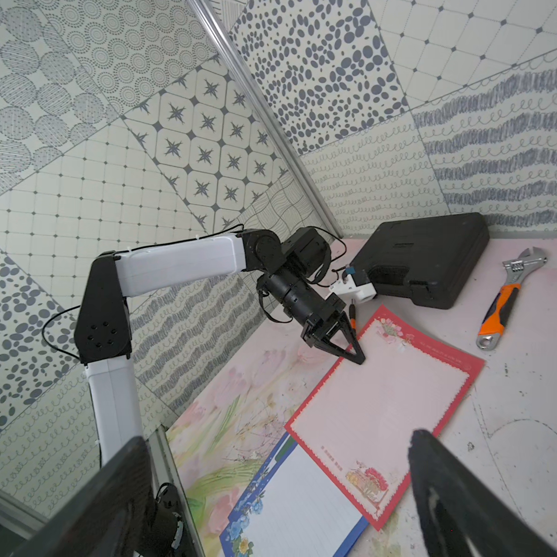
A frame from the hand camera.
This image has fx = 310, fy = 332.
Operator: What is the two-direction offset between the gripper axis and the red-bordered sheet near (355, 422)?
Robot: It's 0.120 m right and 0.319 m down.
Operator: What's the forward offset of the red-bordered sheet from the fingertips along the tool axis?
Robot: Around 0.272 m forward.
